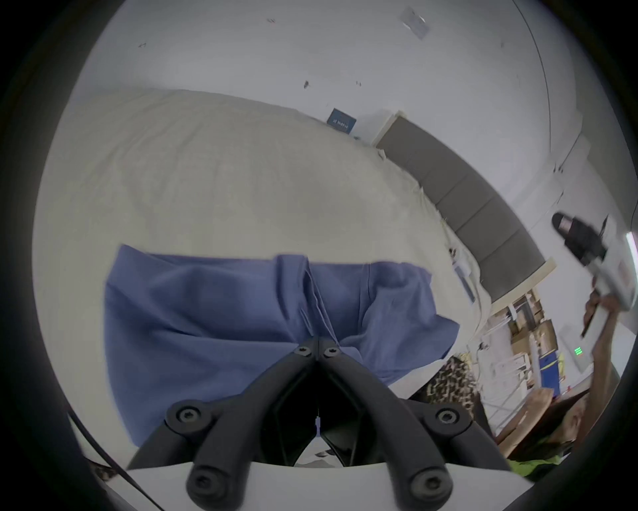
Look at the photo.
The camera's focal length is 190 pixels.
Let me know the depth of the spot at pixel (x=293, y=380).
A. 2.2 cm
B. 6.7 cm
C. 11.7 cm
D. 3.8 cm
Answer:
B.
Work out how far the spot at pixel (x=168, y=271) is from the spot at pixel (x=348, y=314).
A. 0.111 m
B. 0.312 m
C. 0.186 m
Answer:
C.
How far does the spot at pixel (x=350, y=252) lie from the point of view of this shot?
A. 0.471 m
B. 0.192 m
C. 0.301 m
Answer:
C.
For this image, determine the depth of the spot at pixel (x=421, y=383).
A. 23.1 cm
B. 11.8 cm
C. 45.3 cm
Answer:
A.
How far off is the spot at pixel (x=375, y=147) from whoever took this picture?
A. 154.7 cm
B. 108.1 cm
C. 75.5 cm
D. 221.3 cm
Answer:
B.
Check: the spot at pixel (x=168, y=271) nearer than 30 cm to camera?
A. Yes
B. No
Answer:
A.
